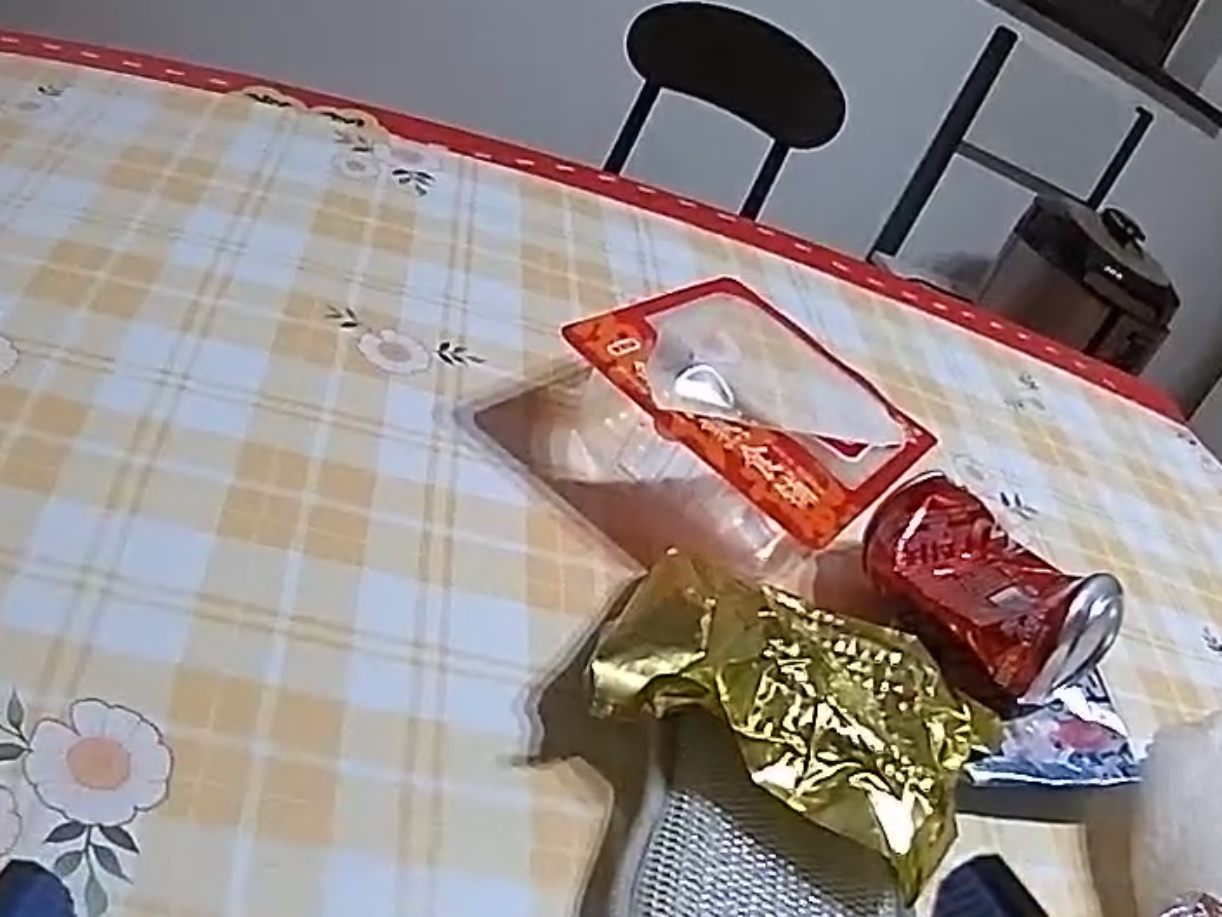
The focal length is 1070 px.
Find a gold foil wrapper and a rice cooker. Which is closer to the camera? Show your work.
Gold foil wrapper: at (783, 714), depth ≈ 30.3 cm
Rice cooker: at (1080, 268), depth ≈ 127.7 cm
Comparison: 30.3 < 127.7
Closer to the camera: gold foil wrapper
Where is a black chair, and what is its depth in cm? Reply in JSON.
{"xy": [731, 89], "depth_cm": 105.5}
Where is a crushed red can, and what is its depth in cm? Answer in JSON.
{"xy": [986, 582], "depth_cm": 38.8}
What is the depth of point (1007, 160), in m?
1.511
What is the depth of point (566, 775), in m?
0.315
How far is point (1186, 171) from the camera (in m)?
1.546
